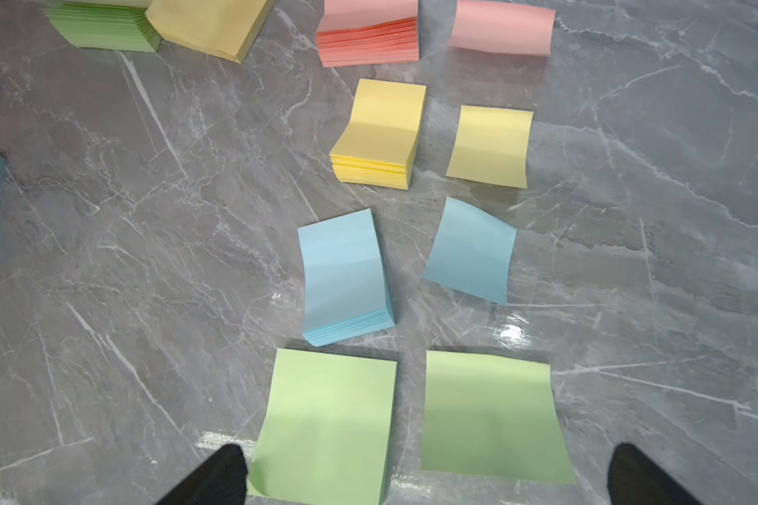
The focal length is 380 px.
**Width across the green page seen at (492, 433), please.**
79 mm

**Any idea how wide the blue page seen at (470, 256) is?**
51 mm

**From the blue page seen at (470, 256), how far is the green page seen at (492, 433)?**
102 mm

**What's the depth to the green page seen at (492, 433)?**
221 mm

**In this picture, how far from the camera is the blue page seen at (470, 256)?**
250 mm

